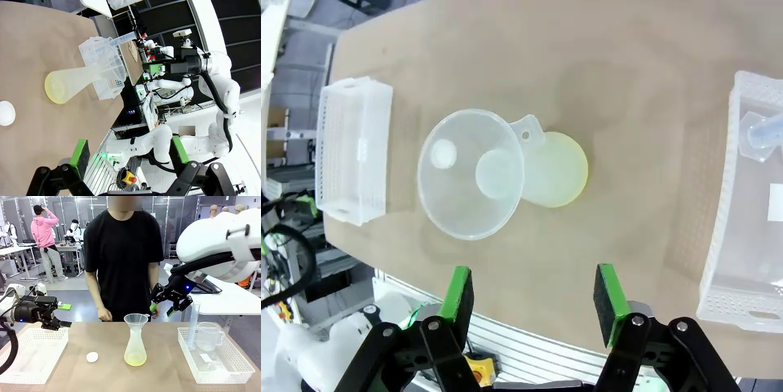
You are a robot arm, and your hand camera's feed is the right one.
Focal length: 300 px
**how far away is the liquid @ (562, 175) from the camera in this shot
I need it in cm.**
39.6

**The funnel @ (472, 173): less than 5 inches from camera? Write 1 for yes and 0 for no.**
0

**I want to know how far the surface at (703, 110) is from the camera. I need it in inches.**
12.8

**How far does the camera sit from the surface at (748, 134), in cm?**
30.1

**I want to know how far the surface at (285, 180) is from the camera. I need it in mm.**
1252

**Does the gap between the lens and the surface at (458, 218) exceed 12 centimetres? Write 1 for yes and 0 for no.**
1

